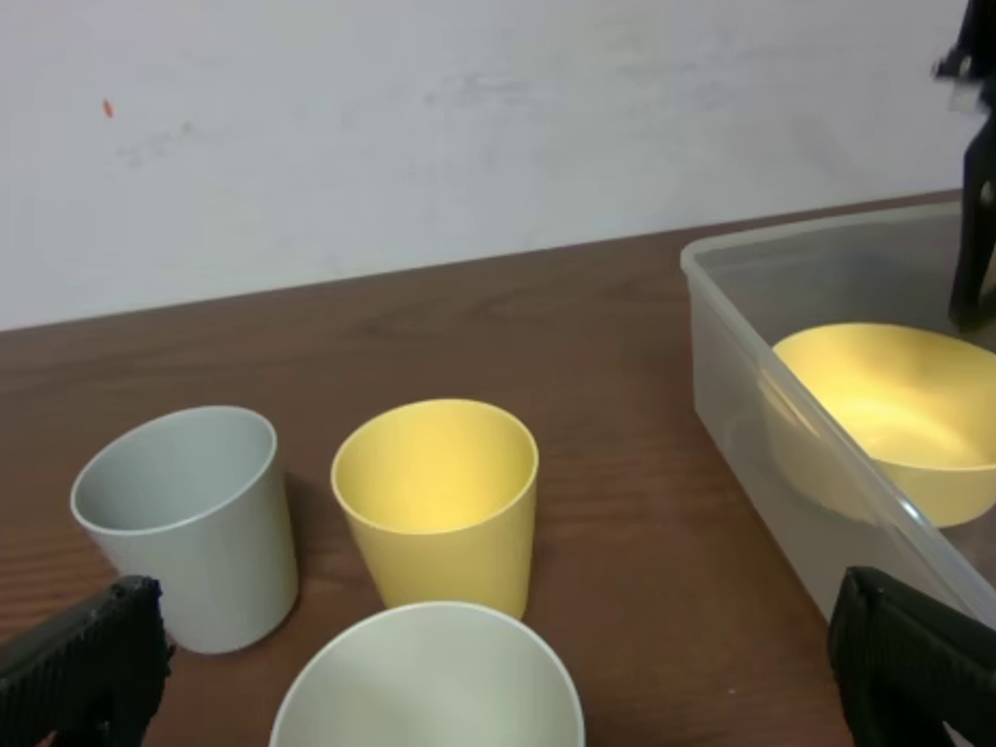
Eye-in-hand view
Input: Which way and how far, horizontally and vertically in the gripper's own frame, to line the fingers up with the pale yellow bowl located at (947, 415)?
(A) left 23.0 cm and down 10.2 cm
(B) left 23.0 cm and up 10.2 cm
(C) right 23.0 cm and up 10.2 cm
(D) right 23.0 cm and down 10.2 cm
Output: (D)
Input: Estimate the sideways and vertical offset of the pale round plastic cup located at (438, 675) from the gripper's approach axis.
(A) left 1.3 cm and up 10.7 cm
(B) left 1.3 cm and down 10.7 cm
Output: (B)
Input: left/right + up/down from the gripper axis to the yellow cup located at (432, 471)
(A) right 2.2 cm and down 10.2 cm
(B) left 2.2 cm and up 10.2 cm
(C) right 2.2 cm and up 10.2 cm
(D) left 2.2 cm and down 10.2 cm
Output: (D)
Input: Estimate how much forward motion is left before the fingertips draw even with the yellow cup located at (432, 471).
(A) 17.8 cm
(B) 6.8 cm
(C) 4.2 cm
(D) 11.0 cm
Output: (A)
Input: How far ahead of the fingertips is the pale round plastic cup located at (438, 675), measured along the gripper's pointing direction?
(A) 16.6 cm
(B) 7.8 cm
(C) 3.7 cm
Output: (B)
